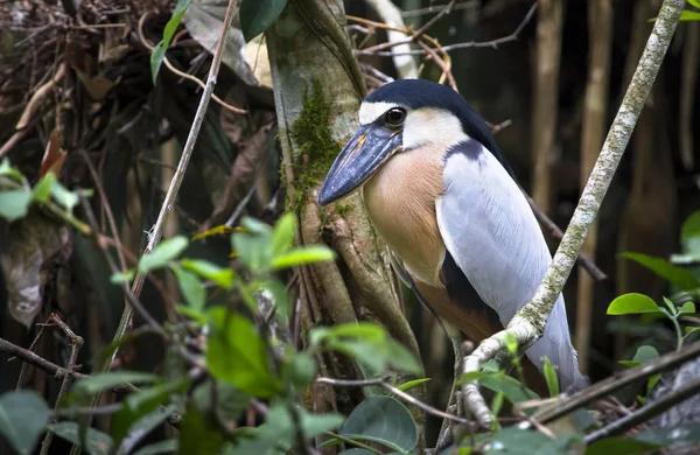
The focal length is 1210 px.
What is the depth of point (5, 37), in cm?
97.8
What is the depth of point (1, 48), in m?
0.976
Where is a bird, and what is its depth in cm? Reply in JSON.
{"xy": [450, 217], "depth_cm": 88.0}
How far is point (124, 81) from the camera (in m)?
0.946
